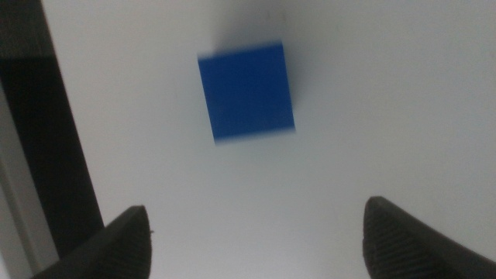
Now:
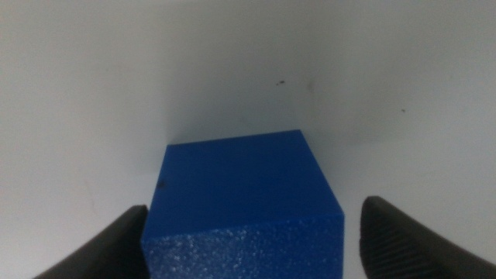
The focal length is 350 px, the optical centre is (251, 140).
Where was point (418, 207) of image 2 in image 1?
[372, 105]
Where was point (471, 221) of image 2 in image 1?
[413, 116]
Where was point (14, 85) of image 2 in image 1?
[147, 38]
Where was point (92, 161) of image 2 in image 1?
[181, 78]
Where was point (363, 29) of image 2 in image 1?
out of view
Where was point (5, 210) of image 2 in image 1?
[136, 109]
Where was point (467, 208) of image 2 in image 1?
[407, 106]
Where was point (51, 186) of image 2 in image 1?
[160, 94]
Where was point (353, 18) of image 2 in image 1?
out of view
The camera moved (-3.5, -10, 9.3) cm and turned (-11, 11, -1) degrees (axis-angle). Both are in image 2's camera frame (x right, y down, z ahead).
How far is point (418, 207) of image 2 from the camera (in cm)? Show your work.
Same point in image 1: (372, 105)
Lens distortion: small
Corrected for the turn = (372, 105) rotated by (11, -11, 1) degrees = (305, 40)
Parallax in y = 40 - 207 = -167 px
Pixels from centre = 40 - 140 = -100 px
Depth = (focal length × move down - pixels from centre × move ahead) / parallax = (350 × (-10) - (-100) × 9.3) / (-167) = (-3500 - (-930)) / (-167) = -2570 / (-167) = 15.4 cm
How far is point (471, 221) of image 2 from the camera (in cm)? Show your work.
Same point in image 1: (413, 116)
Lens distortion: small
Corrected for the turn = (413, 116) rotated by (11, -11, 1) degrees = (342, 53)
Parallax in y = 53 - 221 = -168 px
Pixels from centre = 53 - 140 = -87 px
Depth = (focal length × move down - pixels from centre × move ahead) / parallax = (350 × (-10) - (-87) × 9.3) / (-168) = (-3500 - (-809.1)) / (-168) = -2690.9 / (-168) = 16.0 cm
